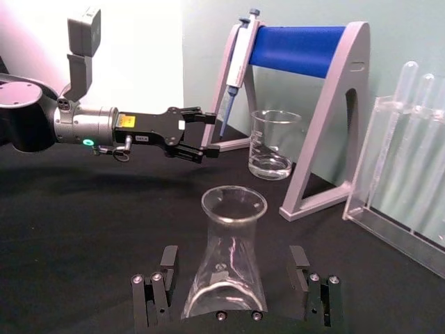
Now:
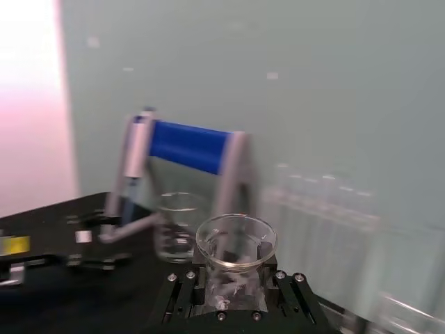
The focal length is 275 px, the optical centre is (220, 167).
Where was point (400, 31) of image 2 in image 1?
out of view
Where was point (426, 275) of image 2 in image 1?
out of view
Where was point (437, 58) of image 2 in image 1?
out of view
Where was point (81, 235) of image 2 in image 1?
[180, 123]
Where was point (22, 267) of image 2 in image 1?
[130, 139]
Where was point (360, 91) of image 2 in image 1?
out of view
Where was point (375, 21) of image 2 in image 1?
out of view
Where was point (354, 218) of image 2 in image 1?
out of view
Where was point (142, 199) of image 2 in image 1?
[237, 125]
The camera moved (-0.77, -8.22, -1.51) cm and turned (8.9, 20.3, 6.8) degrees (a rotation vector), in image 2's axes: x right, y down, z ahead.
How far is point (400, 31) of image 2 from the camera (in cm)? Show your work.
Match in image 1: out of view, so can't triangulate
Estimated depth ≈ 33.0 cm
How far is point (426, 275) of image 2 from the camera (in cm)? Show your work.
Match in image 1: out of view, so can't triangulate
Estimated depth ≈ 36.1 cm
